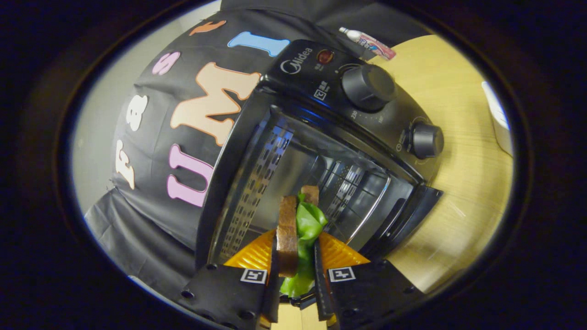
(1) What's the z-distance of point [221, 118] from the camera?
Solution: 48.5 cm
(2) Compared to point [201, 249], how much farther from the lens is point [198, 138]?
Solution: 39.9 cm
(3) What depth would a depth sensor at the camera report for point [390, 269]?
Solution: 5.5 cm
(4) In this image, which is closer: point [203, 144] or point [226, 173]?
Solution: Point [226, 173]
